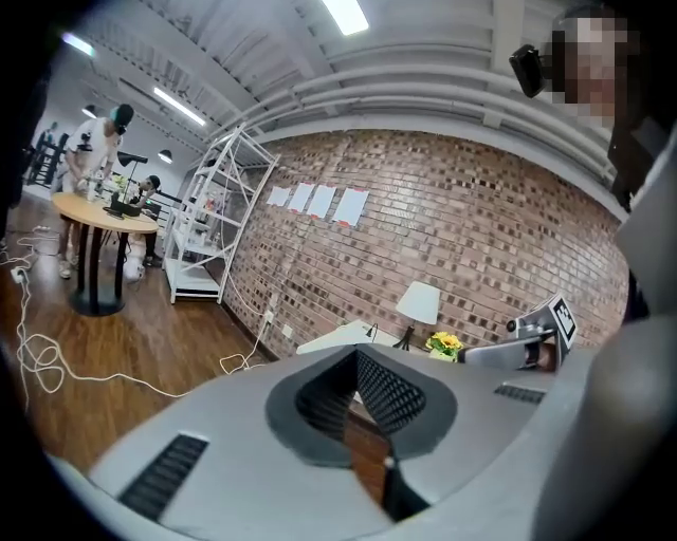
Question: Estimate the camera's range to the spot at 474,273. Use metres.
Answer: The depth is 0.803 m.

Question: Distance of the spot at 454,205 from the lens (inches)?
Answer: 35.4 in from the camera.

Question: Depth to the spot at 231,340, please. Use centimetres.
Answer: Roughly 118.0 cm.

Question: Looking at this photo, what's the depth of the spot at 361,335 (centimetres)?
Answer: It's 74.3 cm away.

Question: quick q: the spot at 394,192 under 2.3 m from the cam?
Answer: Yes.

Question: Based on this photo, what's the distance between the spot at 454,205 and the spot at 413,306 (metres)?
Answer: Around 0.732 m, point to point.

